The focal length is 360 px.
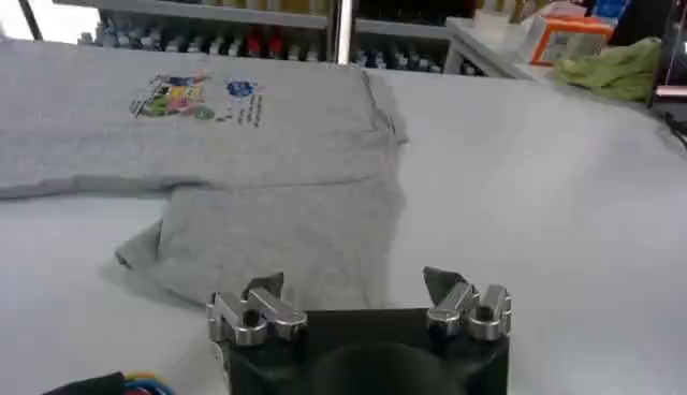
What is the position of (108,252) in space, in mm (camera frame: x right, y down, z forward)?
(-168, 34, 247)

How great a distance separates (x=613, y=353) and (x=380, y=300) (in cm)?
15.3

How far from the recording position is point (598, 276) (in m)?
0.280

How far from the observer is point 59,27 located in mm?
1284

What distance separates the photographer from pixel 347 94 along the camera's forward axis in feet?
1.682

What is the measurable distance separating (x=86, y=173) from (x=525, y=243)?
0.381 metres

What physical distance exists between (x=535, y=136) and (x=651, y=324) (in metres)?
0.292

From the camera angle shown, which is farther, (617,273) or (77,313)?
(617,273)

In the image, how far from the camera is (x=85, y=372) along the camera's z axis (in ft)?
0.604

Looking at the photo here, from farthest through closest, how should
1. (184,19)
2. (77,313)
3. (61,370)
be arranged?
(184,19) > (77,313) > (61,370)

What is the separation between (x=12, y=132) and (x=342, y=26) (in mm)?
1006

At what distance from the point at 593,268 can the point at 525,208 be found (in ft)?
0.259

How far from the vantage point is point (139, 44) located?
49.08 inches

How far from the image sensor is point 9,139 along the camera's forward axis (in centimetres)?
33.5

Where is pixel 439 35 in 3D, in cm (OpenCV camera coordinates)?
(33.2, -60.9, 128.0)

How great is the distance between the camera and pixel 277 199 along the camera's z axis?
1.014 ft

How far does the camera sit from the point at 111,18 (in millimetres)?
1392

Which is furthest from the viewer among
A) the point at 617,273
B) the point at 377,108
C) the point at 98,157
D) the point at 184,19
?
the point at 184,19

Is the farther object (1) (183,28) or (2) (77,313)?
(1) (183,28)

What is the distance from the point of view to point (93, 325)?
205mm

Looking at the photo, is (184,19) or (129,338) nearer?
(129,338)

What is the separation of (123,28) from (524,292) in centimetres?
163.6

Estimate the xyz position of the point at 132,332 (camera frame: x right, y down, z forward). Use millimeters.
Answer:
(-125, 74, 204)
